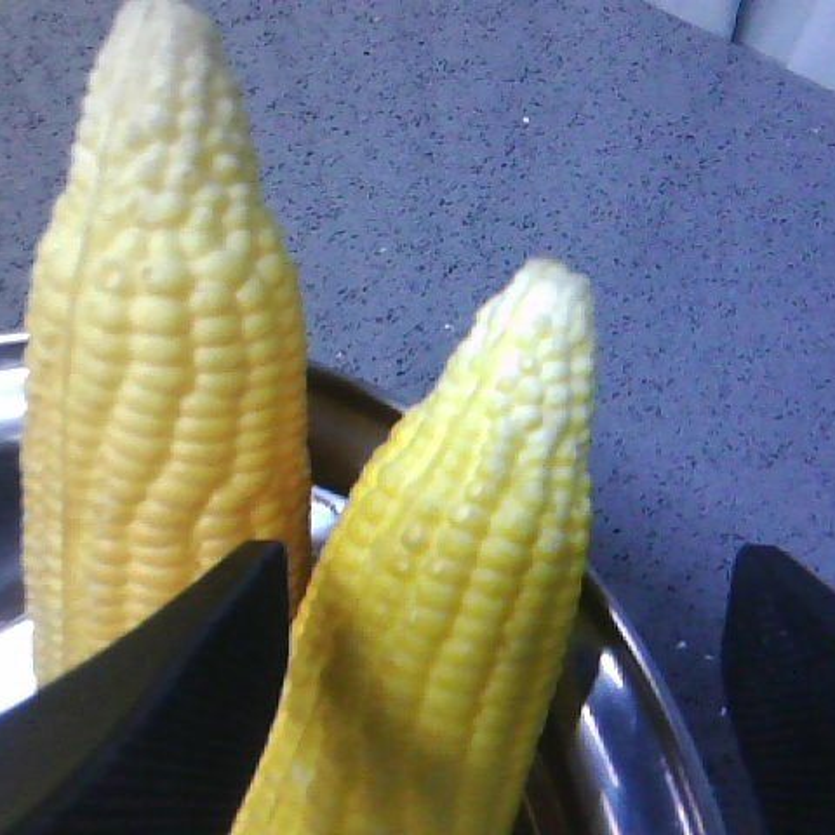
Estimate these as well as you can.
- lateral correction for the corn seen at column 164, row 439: left
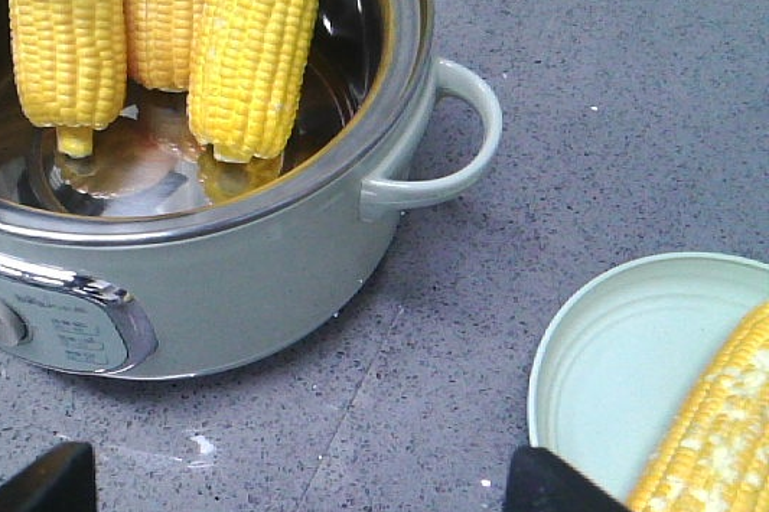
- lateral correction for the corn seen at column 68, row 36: left
